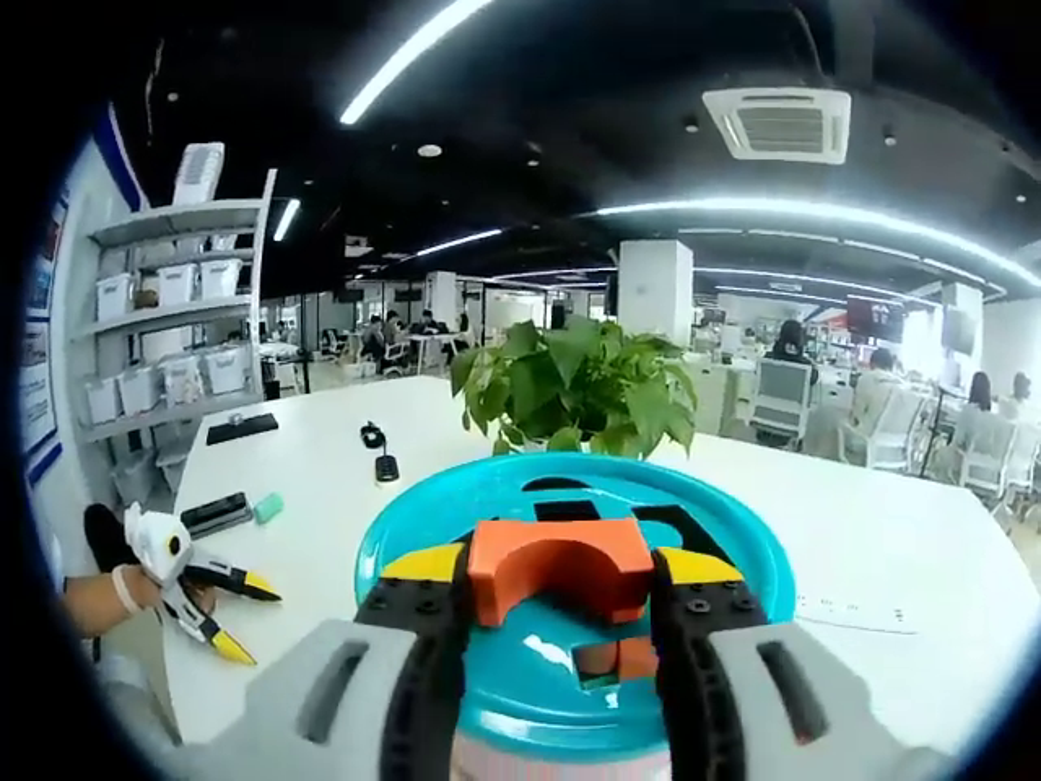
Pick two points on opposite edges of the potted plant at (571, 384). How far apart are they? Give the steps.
Physical size ≈ 34.7 cm
Edge pixels: (452, 382), (691, 388)
Size in the image = √((691 − 452)² + (388 − 382)²) = 239 px
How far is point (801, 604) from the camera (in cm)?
26.8
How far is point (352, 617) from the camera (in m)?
0.26
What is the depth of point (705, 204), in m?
3.21
